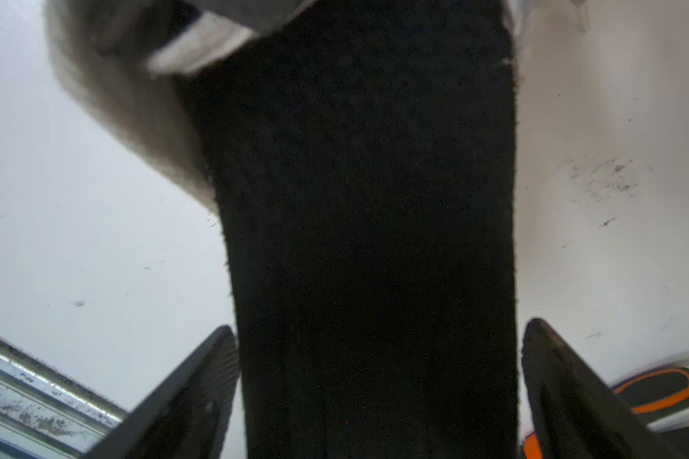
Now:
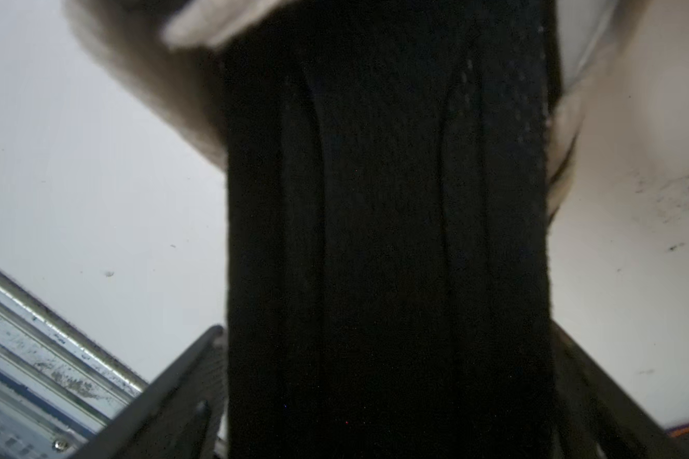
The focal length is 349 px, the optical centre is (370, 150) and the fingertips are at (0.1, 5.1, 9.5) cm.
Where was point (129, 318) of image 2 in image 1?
[103, 347]
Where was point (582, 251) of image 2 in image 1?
[533, 234]
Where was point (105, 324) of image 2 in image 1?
[76, 355]
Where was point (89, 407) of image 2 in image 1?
[62, 446]
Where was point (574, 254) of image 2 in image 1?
[526, 237]
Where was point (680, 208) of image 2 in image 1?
[609, 188]
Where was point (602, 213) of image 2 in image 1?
[546, 198]
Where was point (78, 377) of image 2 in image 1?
[48, 416]
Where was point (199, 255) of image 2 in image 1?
[175, 272]
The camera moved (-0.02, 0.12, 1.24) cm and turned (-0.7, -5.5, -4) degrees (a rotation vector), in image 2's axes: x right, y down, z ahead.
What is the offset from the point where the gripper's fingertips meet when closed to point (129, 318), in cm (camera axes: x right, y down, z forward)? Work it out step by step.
Same point in image 1: (103, 347)
Lens distortion: small, but non-square pixels can throw off triangulation
Estimated depth ~ 19.6 cm
Right of the camera ~ -13.6 cm
Down from the camera ~ 8.8 cm
From the fingertips = (right, down, depth) - fingertips = (-13.6, 8.8, 19.6) - (0.1, 5.1, 9.5) = (-13.7, 3.7, 10.1) cm
Between the fingers? no
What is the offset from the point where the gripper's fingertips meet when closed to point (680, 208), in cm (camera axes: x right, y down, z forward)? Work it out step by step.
Same point in image 1: (609, 188)
Lens distortion: small
With the camera's turn undone = (609, 188) rotated by (0.7, 5.5, 4) degrees = (658, 205)
Parallax in x = 658 - 680 = -22 px
Pixels from centre = 658 - 370 = 288 px
Depth = (focal length * move right - pixels from centre * move ahead) / parallax = (349 * (-0.02) - 288 * 1.24) / (-22) = (-6.98 - 357.12) / (-22) = -364.1 / (-22) = 16.6 cm
Right of the camera = (x - centre x) * depth / focal length = (680 - 370) * 16.6 / 349 = 14.7 cm
Down from the camera = (y - centre y) * depth / focal length = (208 - 150) * 16.6 / 349 = 2.8 cm
From the fingertips = (right, down, depth) - fingertips = (14.7, 2.8, 16.6) - (0.1, 5.1, 9.5) = (14.6, -2.3, 7.1) cm
Between the fingers? no
